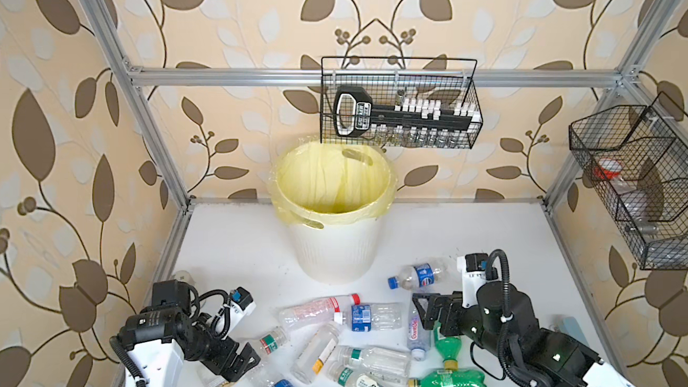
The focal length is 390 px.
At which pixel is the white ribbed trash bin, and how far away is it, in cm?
(344, 252), 92.4 cm
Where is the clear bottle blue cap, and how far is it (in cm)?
(427, 274), 99.2 cm
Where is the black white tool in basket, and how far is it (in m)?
(356, 114), 0.854 m
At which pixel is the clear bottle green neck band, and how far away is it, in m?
(388, 365), 0.877 m
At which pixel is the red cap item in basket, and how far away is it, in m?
(609, 168), 0.817 m
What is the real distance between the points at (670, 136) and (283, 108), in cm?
85.7
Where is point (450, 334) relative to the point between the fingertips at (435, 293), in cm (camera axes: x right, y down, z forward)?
0.1, 5.6, -9.5
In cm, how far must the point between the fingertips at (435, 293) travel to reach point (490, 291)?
19.2
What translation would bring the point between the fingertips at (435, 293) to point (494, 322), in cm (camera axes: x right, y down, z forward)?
3.1, 1.1, -21.0
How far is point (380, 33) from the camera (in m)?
0.868
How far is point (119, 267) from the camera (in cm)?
93.5
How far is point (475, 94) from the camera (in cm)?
87.8
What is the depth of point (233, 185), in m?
1.210
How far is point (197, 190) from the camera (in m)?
1.240
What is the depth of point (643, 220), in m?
0.744
